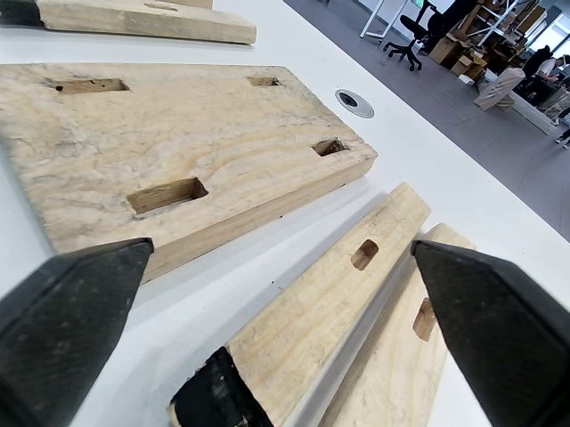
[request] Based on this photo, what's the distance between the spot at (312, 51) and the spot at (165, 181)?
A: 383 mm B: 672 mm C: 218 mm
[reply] A
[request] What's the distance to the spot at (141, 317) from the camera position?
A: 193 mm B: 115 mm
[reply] B
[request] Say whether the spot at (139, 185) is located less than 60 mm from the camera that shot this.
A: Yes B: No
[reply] B
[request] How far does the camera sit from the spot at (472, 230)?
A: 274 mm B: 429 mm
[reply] A
